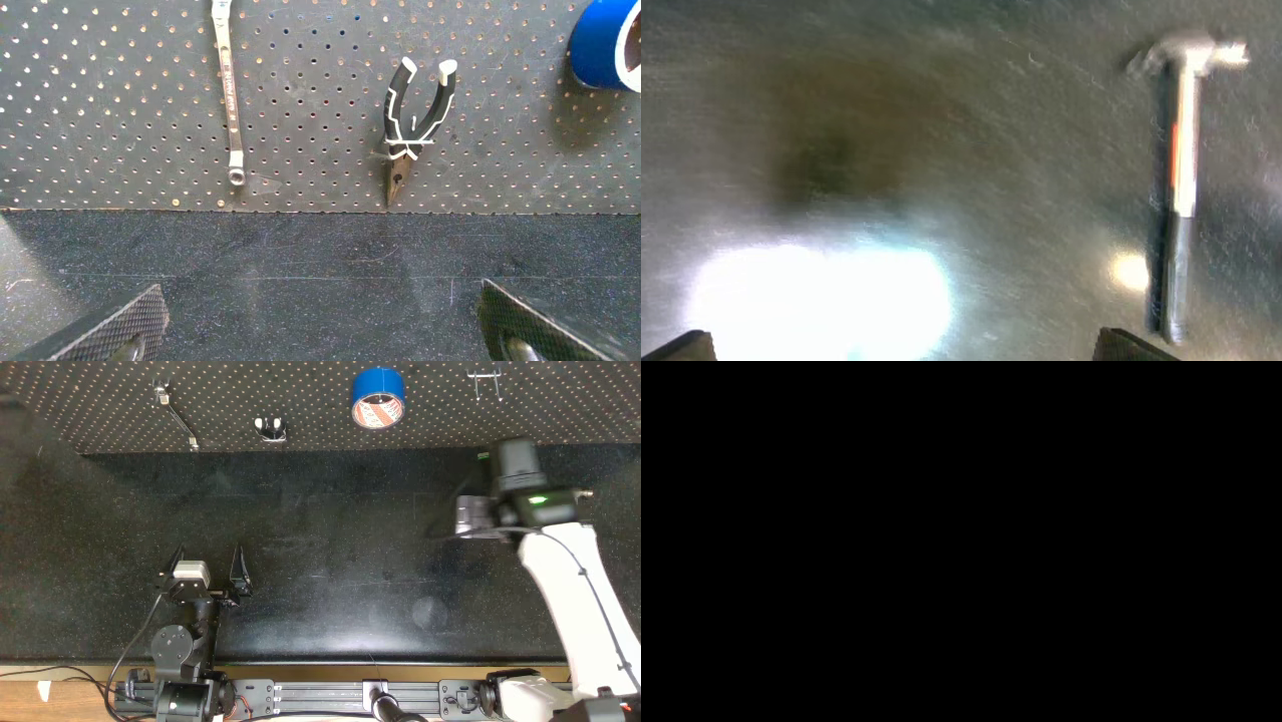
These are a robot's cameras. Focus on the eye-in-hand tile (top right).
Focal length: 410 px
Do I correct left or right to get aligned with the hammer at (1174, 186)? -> Right, I think.
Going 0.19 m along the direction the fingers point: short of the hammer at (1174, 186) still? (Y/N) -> N
